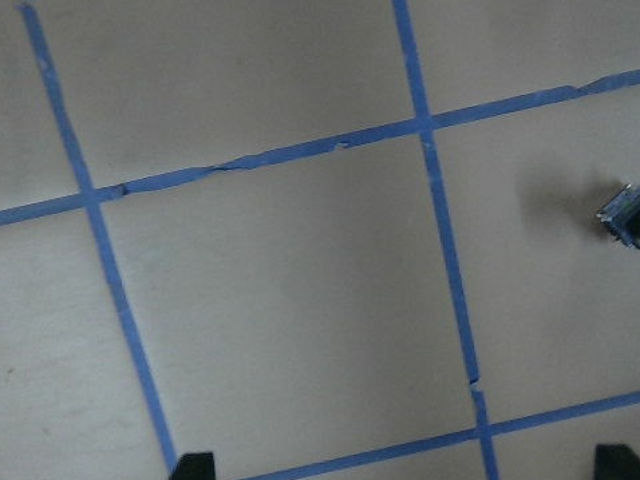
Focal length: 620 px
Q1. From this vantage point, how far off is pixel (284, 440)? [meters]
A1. 0.481 meters

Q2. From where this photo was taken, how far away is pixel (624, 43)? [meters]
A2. 0.414 meters

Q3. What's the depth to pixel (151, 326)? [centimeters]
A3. 46.0 centimeters

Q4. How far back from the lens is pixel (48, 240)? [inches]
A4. 17.6 inches

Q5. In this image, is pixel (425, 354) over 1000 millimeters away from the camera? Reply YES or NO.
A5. NO

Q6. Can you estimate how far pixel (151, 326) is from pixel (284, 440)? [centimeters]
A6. 13.3 centimeters

